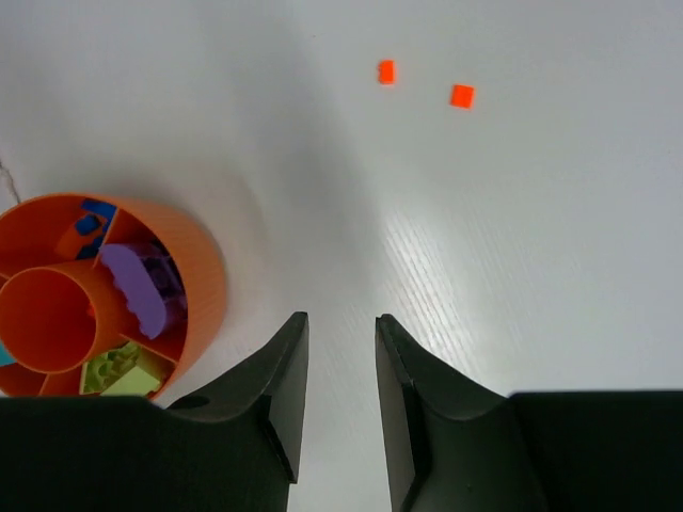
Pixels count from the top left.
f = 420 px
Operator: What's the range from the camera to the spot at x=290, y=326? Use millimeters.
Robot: 127
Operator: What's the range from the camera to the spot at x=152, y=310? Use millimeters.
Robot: 251
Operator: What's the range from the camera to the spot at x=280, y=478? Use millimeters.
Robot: 77
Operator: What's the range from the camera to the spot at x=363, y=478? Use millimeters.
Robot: 362
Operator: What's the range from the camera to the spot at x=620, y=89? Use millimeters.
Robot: 324
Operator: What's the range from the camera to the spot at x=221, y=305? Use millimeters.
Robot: 321
